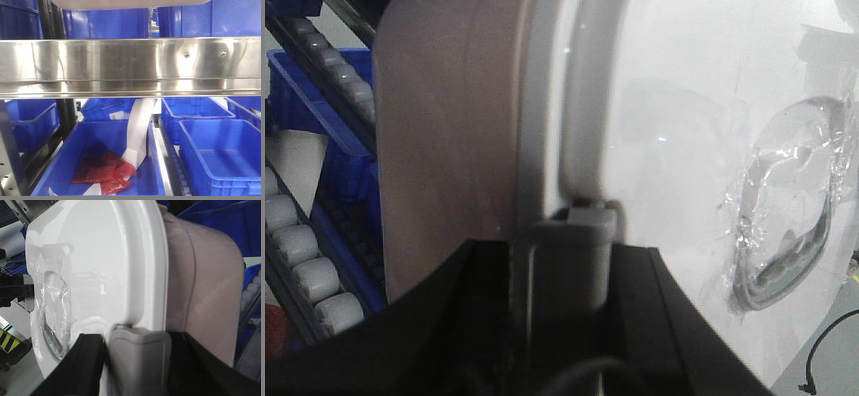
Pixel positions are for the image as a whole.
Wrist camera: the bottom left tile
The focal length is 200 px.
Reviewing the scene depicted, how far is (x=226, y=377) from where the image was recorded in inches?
2.78

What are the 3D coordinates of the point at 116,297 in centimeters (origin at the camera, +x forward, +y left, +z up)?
(10.6, 0.8, -0.3)

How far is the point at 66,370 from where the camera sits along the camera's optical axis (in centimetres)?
7.6

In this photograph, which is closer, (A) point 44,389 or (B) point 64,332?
(A) point 44,389

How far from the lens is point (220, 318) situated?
13.2 centimetres

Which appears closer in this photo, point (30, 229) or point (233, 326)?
point (233, 326)

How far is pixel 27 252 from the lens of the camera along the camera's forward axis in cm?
23.6

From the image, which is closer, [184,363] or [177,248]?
[184,363]

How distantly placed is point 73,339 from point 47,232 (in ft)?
0.287

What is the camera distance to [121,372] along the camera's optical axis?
0.315 feet

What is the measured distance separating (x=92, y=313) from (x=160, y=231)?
0.196ft

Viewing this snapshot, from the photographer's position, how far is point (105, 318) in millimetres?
113

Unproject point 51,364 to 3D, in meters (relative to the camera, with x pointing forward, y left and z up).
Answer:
(0.204, 0.079, -0.073)

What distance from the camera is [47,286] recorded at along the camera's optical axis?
7.31 inches

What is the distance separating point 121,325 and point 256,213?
59.1cm

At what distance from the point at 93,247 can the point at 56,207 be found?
71 millimetres

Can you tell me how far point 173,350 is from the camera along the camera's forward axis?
0.303 ft
